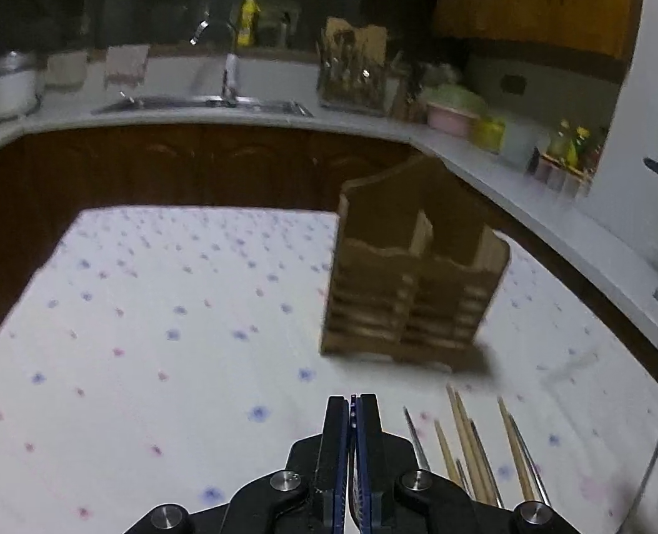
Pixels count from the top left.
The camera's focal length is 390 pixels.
distance camera to the surface at column 578, row 298 - 52.7 cm
the kitchen counter at column 254, row 114 to the surface at column 213, row 478 dist - 120.0 cm
the surface at column 213, row 478 vs the kitchen counter at column 254, row 114 farther - the kitchen counter at column 254, row 114
more remote of the surface at column 247, row 183 and the surface at column 478, row 261 - the surface at column 247, row 183
farther object (the surface at column 276, row 49 | the surface at column 622, row 405) - the surface at column 276, row 49
camera-to-surface at column 407, row 23 distance - 170.3 cm
3D dist the surface at column 407, row 23 to the surface at column 622, row 405 - 199.1 cm
